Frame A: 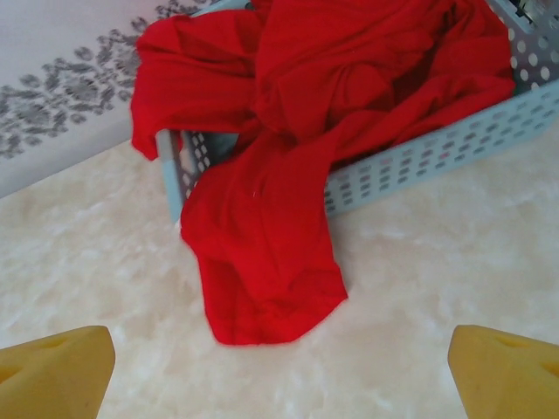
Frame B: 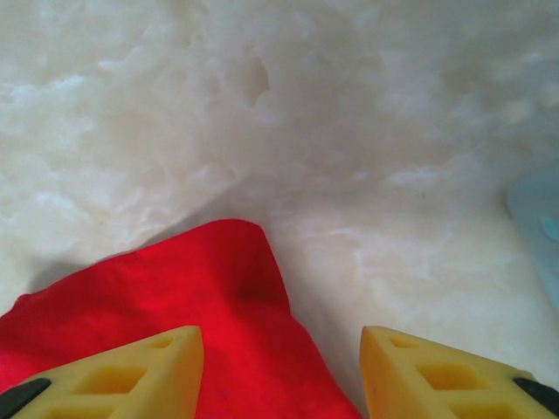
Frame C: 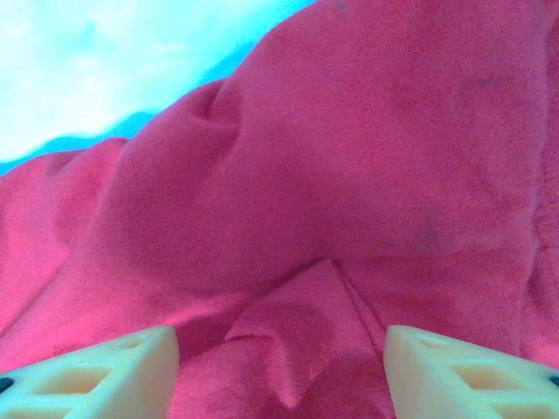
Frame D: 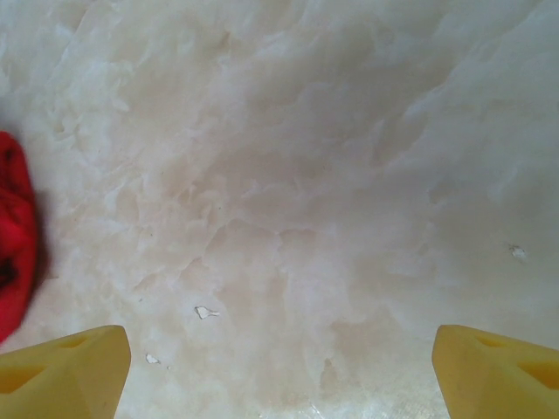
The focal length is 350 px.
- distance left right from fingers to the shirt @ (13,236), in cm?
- It's 19.1 centimeters left.
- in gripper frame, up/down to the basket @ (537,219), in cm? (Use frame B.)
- Target offset 1.7 centimeters up.
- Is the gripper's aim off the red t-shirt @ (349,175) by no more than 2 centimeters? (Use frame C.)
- no
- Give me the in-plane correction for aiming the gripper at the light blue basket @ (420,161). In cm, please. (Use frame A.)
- Move the gripper 9.9 centimeters right and 0.1 centimeters up.
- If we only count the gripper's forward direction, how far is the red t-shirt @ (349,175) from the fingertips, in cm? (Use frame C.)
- 2.8 centimeters or so.
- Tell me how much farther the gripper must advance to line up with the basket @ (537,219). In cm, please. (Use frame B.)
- About 4.1 centimeters along the axis.
